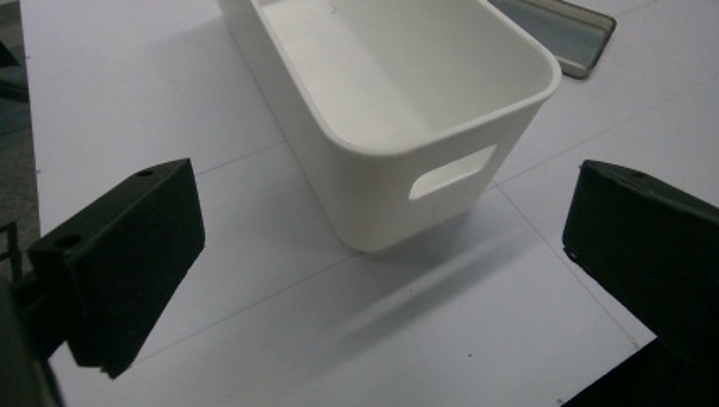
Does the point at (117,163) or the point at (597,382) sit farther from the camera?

the point at (117,163)

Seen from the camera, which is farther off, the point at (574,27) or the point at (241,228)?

the point at (574,27)

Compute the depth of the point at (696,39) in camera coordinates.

303 mm

